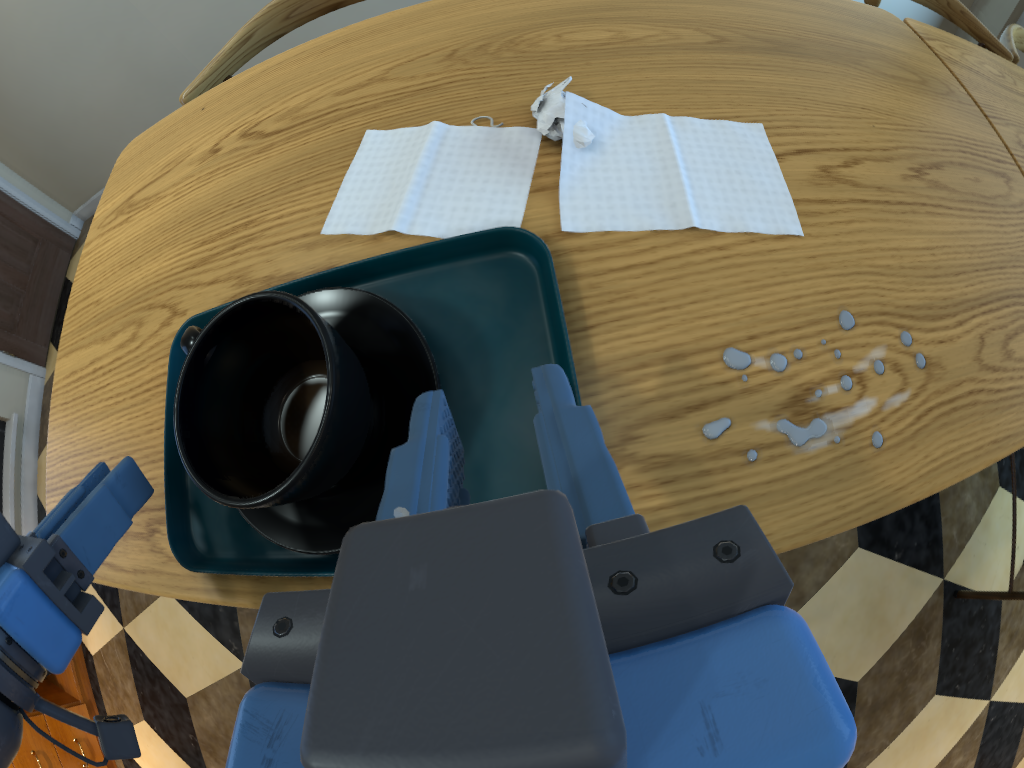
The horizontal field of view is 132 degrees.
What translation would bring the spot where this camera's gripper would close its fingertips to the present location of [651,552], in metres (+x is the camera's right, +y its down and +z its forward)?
(0.029, 0.018, -0.091)

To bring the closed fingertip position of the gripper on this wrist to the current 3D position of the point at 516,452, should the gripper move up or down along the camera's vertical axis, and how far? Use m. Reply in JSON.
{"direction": "down", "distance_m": 0.027}

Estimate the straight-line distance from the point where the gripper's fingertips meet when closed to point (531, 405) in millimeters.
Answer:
86

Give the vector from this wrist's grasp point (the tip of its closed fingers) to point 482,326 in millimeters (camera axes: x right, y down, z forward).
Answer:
(-11, -43, 99)

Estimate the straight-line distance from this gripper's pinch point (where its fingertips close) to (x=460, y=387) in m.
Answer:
0.095

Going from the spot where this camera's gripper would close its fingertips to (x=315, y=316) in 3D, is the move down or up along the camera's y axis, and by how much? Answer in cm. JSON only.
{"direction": "up", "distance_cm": 3.9}

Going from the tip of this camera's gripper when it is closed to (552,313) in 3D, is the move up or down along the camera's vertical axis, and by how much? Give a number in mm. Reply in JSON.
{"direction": "up", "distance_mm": 49}

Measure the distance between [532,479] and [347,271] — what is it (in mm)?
172

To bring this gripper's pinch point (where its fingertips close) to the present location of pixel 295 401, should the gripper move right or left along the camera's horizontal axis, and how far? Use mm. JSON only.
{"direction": "left", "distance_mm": 126}

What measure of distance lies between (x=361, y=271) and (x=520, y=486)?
6.52 inches

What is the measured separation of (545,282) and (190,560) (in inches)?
11.97

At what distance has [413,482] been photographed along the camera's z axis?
0.110 metres

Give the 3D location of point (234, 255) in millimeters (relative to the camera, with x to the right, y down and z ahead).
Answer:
(-230, -106, 308)

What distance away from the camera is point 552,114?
26.9 cm

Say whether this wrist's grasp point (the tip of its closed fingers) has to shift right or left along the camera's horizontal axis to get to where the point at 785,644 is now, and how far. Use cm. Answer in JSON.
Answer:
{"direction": "right", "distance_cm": 4.3}

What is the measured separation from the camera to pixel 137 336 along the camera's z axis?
308 mm

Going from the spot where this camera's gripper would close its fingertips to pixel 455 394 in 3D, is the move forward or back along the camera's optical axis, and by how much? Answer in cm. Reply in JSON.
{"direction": "forward", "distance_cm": 9.1}

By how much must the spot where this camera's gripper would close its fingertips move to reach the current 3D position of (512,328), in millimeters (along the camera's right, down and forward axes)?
(6, -42, 96)

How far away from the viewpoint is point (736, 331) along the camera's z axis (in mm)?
239

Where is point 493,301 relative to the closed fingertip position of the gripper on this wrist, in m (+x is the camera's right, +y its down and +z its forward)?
(-0.005, -0.059, 0.102)
